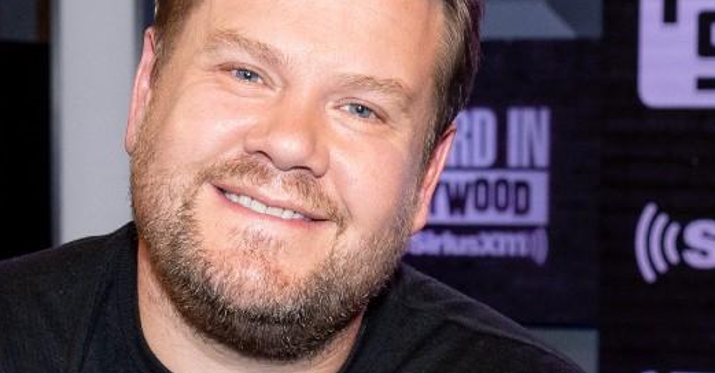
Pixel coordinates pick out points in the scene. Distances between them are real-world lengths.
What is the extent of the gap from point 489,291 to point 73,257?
2739mm

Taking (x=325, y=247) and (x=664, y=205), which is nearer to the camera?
(x=325, y=247)

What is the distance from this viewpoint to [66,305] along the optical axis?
141 centimetres

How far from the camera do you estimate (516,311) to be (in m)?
4.13

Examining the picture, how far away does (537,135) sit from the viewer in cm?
406

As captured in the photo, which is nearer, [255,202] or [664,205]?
[255,202]

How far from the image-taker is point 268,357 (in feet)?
4.50

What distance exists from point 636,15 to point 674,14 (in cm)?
7

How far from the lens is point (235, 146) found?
55.1 inches

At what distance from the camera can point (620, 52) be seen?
3.01 m

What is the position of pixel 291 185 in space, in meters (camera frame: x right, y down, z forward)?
(-0.06, 0.00, 1.37)

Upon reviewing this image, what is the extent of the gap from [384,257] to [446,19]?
0.24 meters

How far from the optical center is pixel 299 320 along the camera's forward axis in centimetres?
136

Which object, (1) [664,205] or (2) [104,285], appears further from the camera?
(1) [664,205]

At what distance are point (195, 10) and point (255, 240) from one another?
0.24 metres

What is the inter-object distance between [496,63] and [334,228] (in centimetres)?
272

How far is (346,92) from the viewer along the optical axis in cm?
140

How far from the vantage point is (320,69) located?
1.39m

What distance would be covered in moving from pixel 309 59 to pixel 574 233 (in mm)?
2779

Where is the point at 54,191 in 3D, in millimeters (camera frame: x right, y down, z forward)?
(-829, 13, 4151)

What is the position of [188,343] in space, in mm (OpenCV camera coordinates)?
(-154, 143, 1381)
